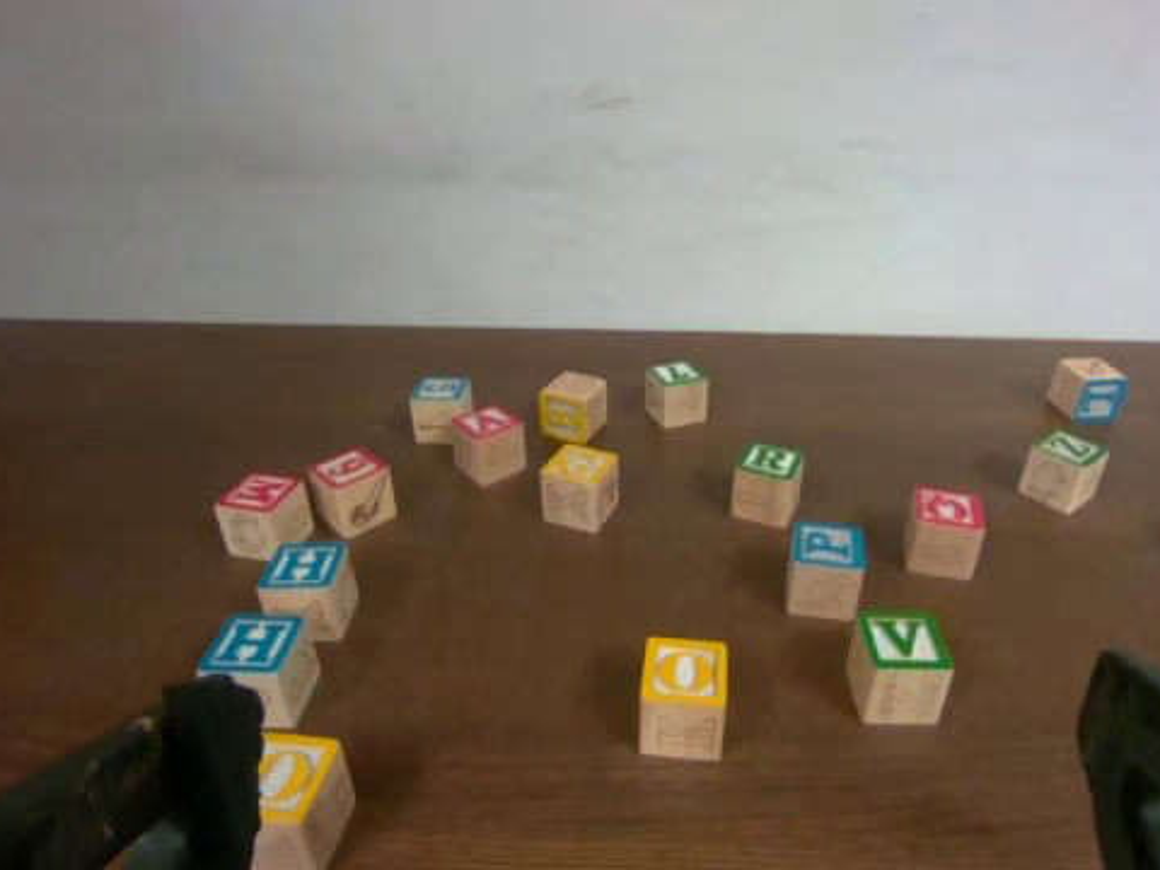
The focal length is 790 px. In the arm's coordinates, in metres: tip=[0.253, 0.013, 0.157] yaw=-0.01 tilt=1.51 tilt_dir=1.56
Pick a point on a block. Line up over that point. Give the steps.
Block: at (685, 680)
Going straight down, the gripper lands: below the image
Error right in the image ≈ 0.018 m
Error up in the image ≈ 0.135 m
Image right, in the arm's axes = (cos(yaw), sin(yaw)) = (cos(-0.01), sin(-0.01)) = (1.000, -0.010)
Image up, in the arm's axes = (-sin(yaw), cos(yaw)) = (0.010, 1.000)
Move = error right × image right + error up × image up = 0.018 × (1.000, -0.010) + 0.135 × (0.010, 1.000) = (0.019, 0.135) m
Target = tip + move = (0.253, 0.013) + (0.019, 0.135) = (0.272, 0.148) m
Length of the move = √(0.019² + 0.135²) = 0.136 m
Lined up to begin with (within 0.02 m)? 0.136 ≥ 0.02, so no
